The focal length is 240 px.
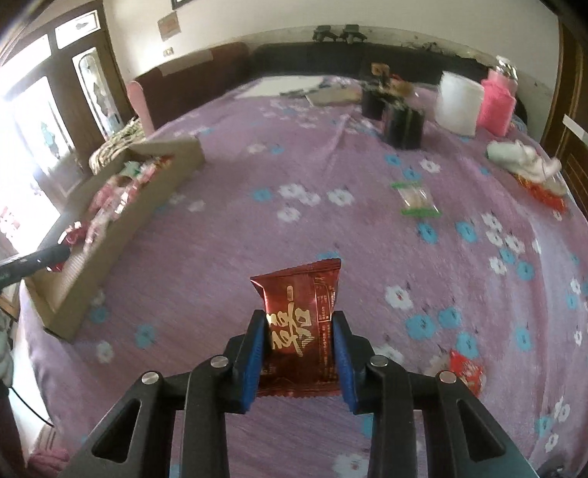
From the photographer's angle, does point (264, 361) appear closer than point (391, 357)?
Yes

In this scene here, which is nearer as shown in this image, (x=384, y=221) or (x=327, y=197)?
(x=384, y=221)

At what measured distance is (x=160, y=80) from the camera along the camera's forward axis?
97.2cm

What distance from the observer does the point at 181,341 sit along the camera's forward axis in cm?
14.7

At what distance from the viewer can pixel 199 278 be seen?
182mm

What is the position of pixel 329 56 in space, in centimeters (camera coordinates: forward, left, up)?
(113.9, -21.1, 114.6)

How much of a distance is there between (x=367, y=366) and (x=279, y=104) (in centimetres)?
49.9

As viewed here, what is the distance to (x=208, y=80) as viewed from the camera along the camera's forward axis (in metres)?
1.261

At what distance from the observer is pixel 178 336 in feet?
0.492

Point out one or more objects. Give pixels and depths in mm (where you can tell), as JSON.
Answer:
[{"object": "pink container", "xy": [496, 106]}, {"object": "small red wrapper", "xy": [465, 371], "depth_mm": 106}, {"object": "dark red snack packet", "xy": [300, 310], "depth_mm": 104}, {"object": "purple flowered cloth", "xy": [252, 241], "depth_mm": 202}, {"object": "white cloth", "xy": [521, 158]}, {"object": "white tub", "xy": [459, 103], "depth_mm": 275}]

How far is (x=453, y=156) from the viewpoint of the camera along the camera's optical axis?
0.255m

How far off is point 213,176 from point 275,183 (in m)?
0.087

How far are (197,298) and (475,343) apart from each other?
0.701ft

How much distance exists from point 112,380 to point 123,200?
0.721 feet

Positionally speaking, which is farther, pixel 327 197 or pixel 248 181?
pixel 248 181

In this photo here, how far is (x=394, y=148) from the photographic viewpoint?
0.277 metres

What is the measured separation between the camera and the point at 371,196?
224 mm

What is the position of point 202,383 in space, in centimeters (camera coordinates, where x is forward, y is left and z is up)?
(6.0, 2.9, -4.5)
